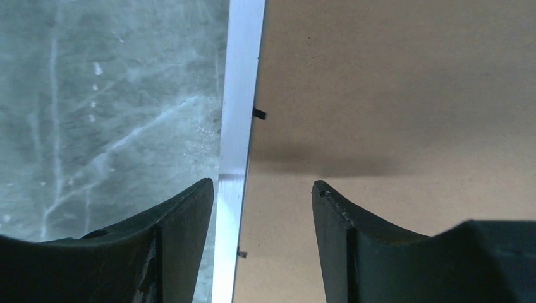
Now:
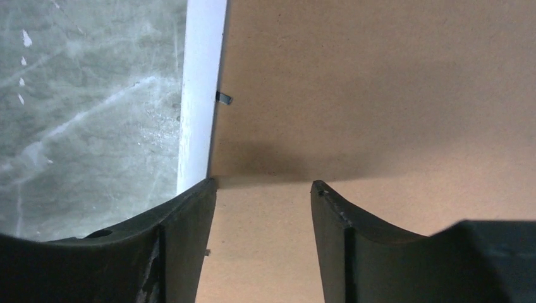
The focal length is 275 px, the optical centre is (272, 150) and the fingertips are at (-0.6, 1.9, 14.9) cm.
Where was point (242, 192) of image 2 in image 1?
[276, 198]
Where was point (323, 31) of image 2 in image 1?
[350, 50]
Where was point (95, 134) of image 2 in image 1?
[148, 146]
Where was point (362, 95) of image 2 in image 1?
[390, 107]
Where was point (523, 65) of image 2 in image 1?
out of view
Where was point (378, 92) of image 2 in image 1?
[406, 104]
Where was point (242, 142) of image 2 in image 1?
[276, 154]
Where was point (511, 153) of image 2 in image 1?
out of view
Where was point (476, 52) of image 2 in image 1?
[510, 62]
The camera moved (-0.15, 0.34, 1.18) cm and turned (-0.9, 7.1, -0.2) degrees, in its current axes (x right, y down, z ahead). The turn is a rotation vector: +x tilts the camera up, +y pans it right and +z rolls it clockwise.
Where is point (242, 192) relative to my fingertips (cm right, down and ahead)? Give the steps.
In image 1: (276, 198)
Lens distortion: small
Corrected for the turn = (276, 198) rotated by (0.9, -7.1, 0.2) degrees = (242, 194)
Shift in y = 194 − 192 = 2 px, too small to triangulate
Estimated depth ≈ 15.9 cm
Right of the camera = (x − centre x) × depth ÷ focal length = (242 − 272) × 15.9 ÷ 275 = -1.7 cm
Down from the camera = (y − centre y) × depth ÷ focal length = (192 − 150) × 15.9 ÷ 275 = 2.4 cm
Offset = (right, down, depth) − fingertips = (-1.7, 2.4, 15.9) − (-0.6, 1.9, 14.9) = (-1.1, 0.5, 1.0) cm
Between the fingers? maybe
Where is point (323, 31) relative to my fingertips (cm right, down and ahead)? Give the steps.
In image 1: (350, 50)
Lens distortion: small
Corrected for the turn = (350, 50) rotated by (0.9, -7.1, 0.2) degrees = (315, 48)
Shift in y = 48 − 31 = 17 px
Pixels from centre = 48 − 150 = -102 px
Depth = (focal length × move down − pixels from centre × move ahead) ÷ shift = (275 × 0.34 − (-102) × 1.18) ÷ 17 = (93.5 − (-120.36)) ÷ 17 = 213.86 ÷ 17 = 12.6 cm
Right of the camera = (x − centre x) × depth ÷ focal length = (323 − 272) × 12.6 ÷ 275 = 2.3 cm
Down from the camera = (y − centre y) × depth ÷ focal length = (31 − 150) × 12.6 ÷ 275 = -5.5 cm
Offset = (right, down, depth) − fingertips = (2.3, -5.5, 12.6) − (-0.6, 1.9, 14.9) = (2.9, -7.4, -2.3) cm
Between the fingers? no
